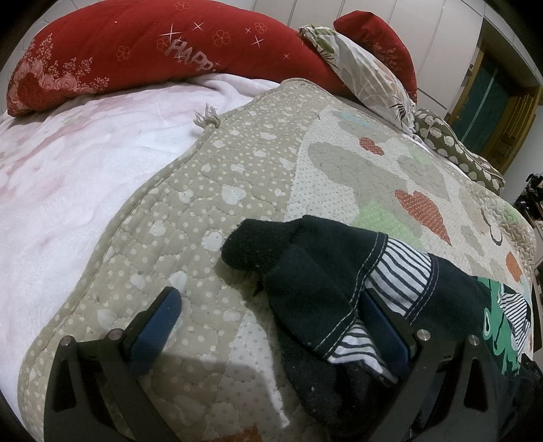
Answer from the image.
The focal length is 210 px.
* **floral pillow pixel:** 370,74
